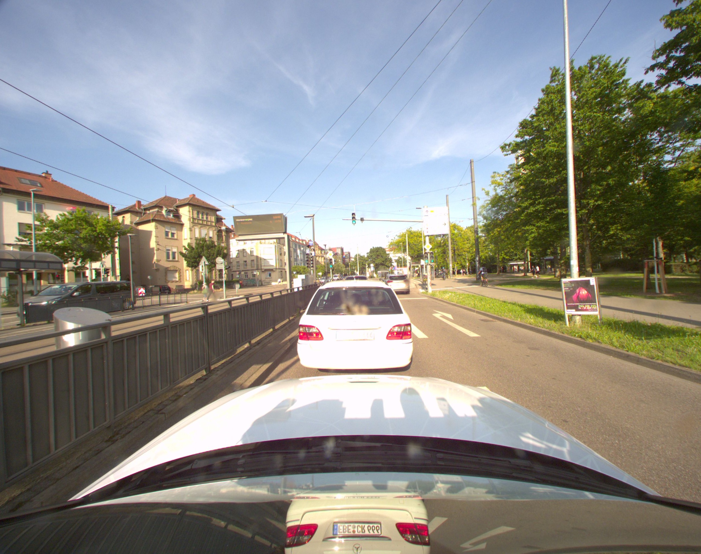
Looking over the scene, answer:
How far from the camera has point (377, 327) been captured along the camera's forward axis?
357 cm

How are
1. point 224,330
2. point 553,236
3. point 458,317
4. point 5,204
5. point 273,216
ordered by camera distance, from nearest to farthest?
1. point 224,330
2. point 273,216
3. point 458,317
4. point 553,236
5. point 5,204

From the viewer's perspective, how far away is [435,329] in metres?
7.45

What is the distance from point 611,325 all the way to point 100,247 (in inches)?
1662

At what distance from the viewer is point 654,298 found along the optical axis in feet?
31.0

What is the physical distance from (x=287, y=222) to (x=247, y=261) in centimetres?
7337

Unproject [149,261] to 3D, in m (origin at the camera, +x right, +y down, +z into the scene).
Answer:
(-34.93, -2.38, 44.47)

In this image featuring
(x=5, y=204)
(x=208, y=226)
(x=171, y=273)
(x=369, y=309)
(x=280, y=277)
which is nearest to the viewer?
(x=369, y=309)

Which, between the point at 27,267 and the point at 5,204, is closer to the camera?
the point at 27,267

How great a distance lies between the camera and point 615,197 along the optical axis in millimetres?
14887

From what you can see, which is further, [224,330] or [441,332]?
[441,332]

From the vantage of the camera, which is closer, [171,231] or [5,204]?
[5,204]

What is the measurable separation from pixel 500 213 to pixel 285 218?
18.8 m

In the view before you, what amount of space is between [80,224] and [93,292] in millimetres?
18176

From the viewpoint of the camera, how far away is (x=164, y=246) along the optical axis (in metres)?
45.2

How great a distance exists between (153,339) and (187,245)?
150 ft

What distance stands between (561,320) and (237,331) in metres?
8.02

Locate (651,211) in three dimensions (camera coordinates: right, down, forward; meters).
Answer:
(12.32, -2.63, 10.92)

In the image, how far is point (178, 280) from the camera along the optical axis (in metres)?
47.1

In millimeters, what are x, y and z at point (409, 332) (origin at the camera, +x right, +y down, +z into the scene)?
(763, 780, 3675)

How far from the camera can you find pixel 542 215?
1472cm

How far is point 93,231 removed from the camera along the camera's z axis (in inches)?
1120

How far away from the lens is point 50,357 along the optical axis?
6.20 metres
